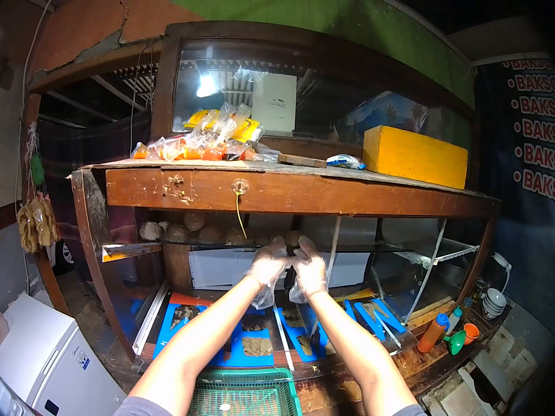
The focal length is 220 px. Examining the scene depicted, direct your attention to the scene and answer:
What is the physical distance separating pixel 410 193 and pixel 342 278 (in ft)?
1.886

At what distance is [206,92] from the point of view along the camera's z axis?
1.751m

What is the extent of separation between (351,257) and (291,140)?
0.537 meters

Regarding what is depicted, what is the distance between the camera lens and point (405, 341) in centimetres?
52.1

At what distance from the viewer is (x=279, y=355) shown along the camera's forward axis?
50.1 centimetres

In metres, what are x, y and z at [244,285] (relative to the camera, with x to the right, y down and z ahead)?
(-0.064, 0.157, 0.409)

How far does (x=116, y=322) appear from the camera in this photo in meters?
0.333

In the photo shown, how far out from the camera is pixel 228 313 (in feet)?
1.129

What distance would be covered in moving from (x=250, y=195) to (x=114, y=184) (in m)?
0.244

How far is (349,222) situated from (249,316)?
20.75 inches

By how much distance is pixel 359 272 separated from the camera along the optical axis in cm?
87.5

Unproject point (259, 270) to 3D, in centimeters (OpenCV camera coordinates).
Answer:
(-3.7, 13.1, 43.6)

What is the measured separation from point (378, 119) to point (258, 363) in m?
2.688

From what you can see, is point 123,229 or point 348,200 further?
point 123,229

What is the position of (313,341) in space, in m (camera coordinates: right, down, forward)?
(0.117, 0.404, 0.553)

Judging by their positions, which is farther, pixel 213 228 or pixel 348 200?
pixel 213 228

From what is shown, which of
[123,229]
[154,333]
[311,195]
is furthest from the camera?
[123,229]

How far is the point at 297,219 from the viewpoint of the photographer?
0.757 metres

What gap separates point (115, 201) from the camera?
0.298 metres

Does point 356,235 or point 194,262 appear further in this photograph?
point 356,235

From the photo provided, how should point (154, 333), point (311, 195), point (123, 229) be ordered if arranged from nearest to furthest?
point (311, 195) → point (154, 333) → point (123, 229)

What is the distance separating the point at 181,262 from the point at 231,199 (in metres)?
0.520

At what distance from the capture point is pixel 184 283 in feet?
2.439
